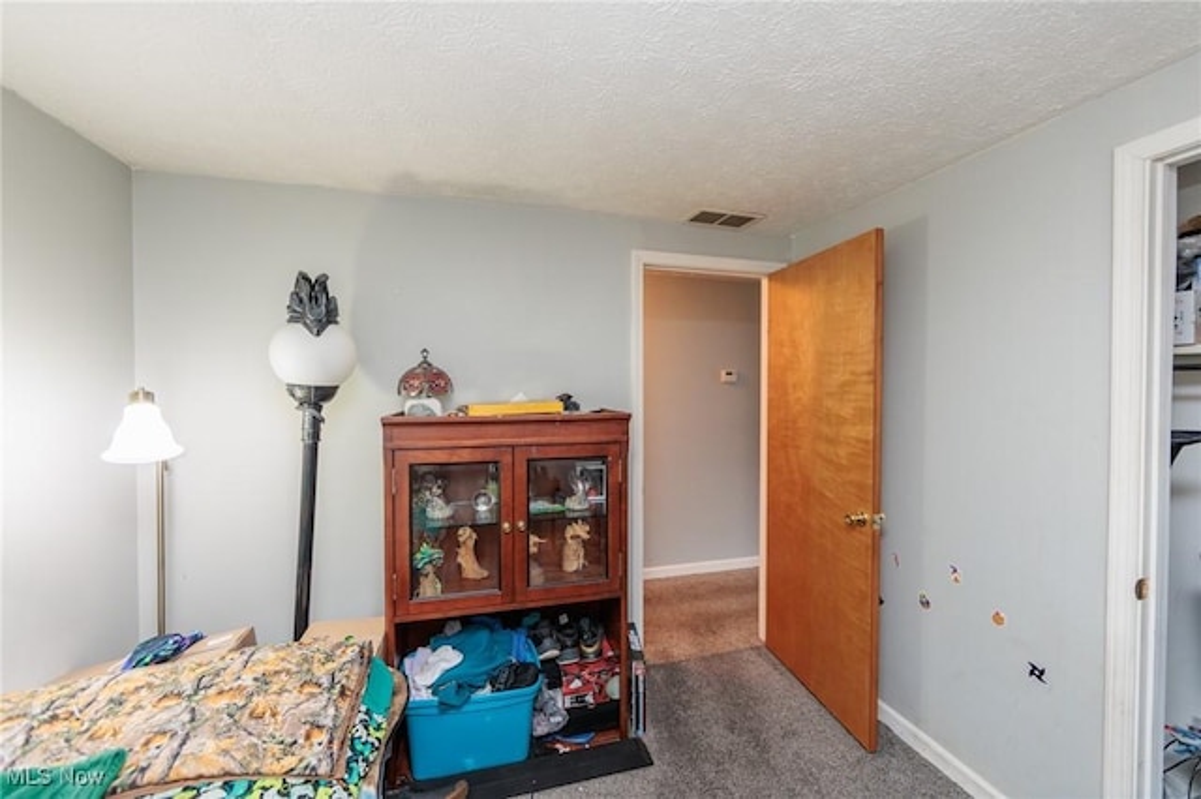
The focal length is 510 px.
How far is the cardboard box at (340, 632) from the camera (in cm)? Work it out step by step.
Edges: (308, 627), (384, 636)
Physical size ≈ 29.9 cm
Size in the image = √((384 - 308)² + (636 - 627)²) = 77 px
Distance from the camera = focal length × physical size / size in the image = 510 × 29.9 / 77 = 198.0 cm
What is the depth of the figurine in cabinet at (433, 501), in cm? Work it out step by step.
Edges: (429, 469), (429, 525)
Physical size ≈ 21.3 cm
Size in the image = 525 - 469 = 56 px
Distance from the camera = focal length × physical size / size in the image = 510 × 21.3 / 56 = 194.0 cm
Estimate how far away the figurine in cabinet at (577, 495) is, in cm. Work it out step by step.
Edges: (577, 470), (579, 515)
Physical size ≈ 18.6 cm
Size in the image = √((579 - 577)² + (515 - 470)²) = 45 px
Distance from the camera = focal length × physical size / size in the image = 510 × 18.6 / 45 = 210.8 cm
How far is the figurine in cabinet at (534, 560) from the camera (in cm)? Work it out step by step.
Edges: (537, 534), (537, 586)
Physical size ≈ 20.3 cm
Size in the image = 586 - 534 = 52 px
Distance from the camera = focal length × physical size / size in the image = 510 × 20.3 / 52 = 199.1 cm
